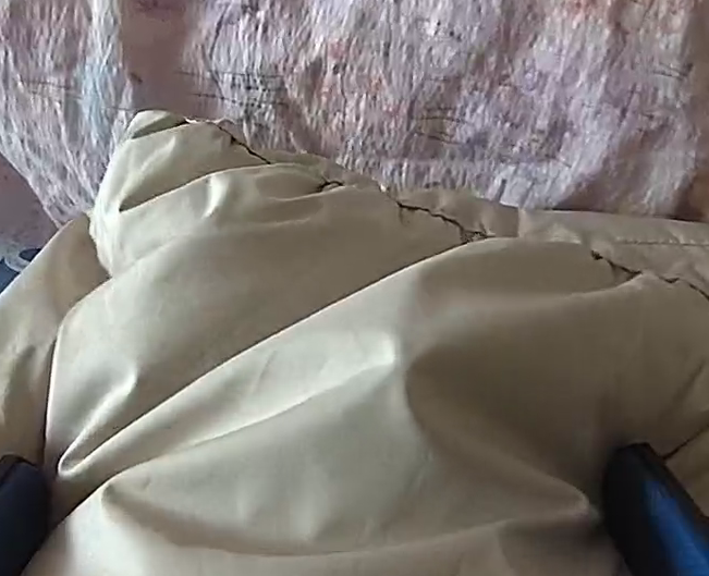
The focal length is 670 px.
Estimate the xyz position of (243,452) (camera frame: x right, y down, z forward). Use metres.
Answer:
(-0.015, 0.023, 0.090)

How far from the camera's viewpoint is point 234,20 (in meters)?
0.173

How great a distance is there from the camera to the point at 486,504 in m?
0.089

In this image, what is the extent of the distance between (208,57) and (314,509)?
0.137 meters

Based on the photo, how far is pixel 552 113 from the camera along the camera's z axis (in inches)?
6.56

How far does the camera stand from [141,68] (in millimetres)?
178

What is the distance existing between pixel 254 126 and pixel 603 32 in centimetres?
10.0

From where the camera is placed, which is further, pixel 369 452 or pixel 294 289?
pixel 294 289

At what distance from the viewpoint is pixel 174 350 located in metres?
0.101

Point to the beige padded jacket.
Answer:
(329, 430)

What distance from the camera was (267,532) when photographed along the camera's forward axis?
86 mm

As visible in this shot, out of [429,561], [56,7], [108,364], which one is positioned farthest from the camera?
[56,7]

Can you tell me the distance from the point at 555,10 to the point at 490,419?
0.369ft

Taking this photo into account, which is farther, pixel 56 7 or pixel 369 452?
pixel 56 7

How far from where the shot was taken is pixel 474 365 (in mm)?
93

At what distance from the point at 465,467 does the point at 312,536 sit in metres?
0.023

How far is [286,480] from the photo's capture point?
0.285 ft

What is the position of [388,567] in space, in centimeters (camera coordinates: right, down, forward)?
(0.5, 3.6, 8.1)
